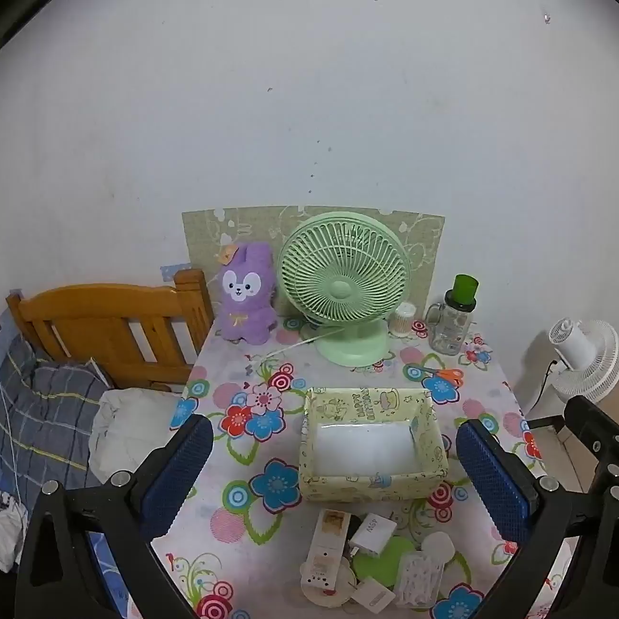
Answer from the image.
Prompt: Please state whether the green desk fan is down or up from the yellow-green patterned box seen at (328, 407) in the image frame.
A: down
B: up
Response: B

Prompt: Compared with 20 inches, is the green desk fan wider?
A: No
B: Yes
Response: A

